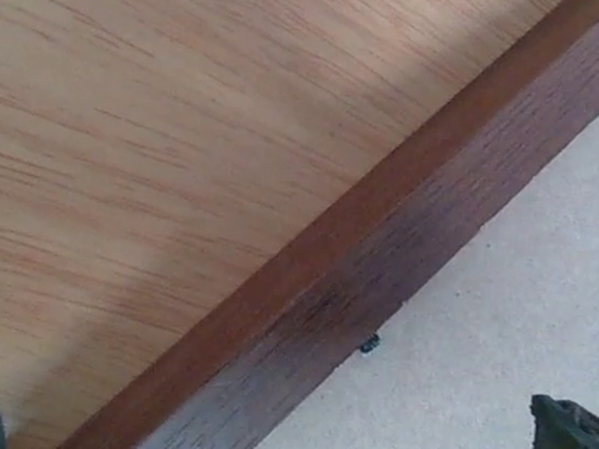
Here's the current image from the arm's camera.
What's the camera depth reading for the point at x=330, y=171?
Answer: About 4.7 inches.
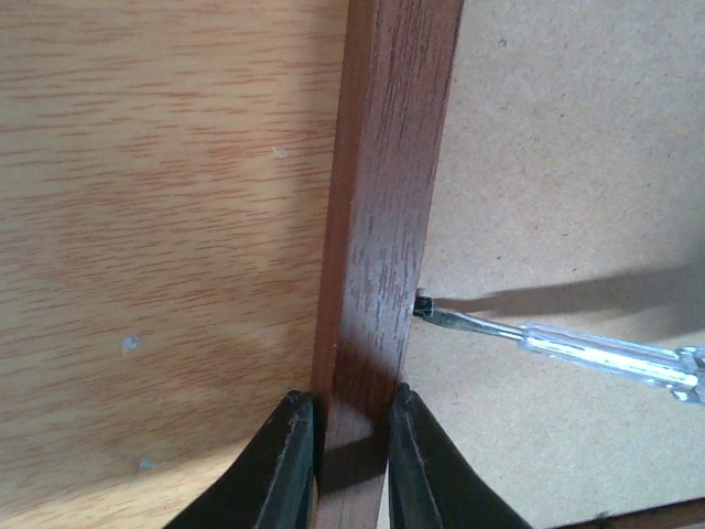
What's the camera depth reading for the point at x=675, y=147?
Answer: About 4.2 inches.
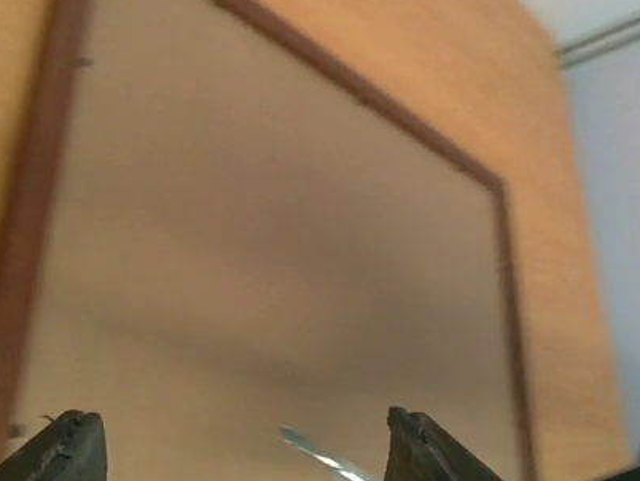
What's the camera depth reading for the point at x=210, y=341?
Answer: About 11.5 inches.
